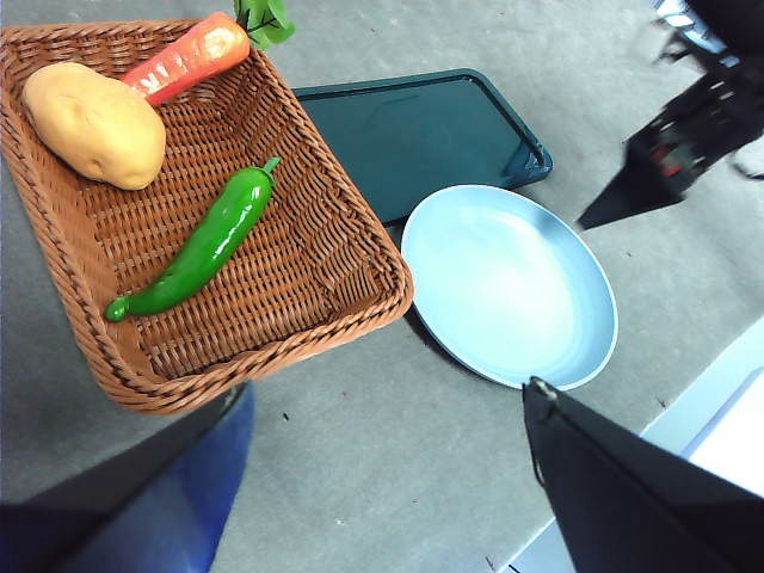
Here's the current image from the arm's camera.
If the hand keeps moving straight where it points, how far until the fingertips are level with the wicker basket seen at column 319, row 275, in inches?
10.6 inches
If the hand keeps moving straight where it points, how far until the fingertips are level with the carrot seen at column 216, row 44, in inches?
13.7 inches
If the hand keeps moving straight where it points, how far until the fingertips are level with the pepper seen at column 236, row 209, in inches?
10.1 inches
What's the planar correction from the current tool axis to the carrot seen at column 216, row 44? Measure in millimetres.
Left: 133 millimetres and up: 99 millimetres
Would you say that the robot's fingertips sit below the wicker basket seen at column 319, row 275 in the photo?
Yes
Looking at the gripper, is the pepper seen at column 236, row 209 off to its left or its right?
Left
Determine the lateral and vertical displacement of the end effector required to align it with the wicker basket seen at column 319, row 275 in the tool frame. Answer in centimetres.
Left: 5.4 centimetres and down: 6.0 centimetres
